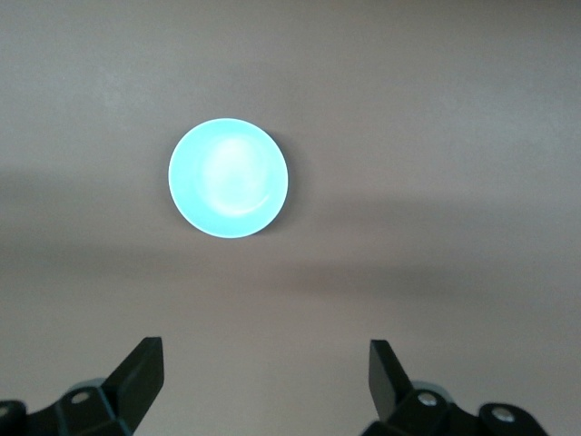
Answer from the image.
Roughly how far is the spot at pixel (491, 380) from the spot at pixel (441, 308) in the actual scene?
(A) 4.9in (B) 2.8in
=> A
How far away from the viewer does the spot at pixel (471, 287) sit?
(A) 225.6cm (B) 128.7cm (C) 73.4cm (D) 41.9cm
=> D
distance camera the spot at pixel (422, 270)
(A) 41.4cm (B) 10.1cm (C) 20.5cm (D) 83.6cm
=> A
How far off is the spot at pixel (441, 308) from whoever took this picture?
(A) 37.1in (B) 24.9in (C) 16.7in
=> C
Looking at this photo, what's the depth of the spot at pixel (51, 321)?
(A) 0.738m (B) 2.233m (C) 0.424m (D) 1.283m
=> C
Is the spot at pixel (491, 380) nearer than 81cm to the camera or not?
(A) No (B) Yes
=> B
